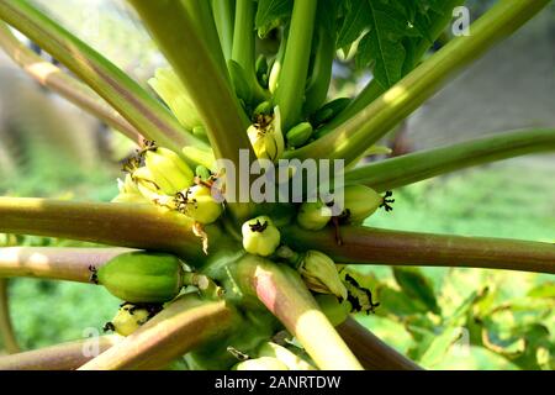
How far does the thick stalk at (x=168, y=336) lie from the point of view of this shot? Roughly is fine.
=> 0.80 meters
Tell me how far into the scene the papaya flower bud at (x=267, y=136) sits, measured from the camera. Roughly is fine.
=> 0.85 meters
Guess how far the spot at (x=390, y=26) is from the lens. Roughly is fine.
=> 0.88 meters
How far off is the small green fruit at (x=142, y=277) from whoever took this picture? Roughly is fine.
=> 0.84 meters
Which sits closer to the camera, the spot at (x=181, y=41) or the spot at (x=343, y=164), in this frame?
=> the spot at (x=181, y=41)
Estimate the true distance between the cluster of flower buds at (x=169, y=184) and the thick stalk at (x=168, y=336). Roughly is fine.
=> 0.12 meters
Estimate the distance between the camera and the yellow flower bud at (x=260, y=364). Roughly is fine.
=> 0.81 meters
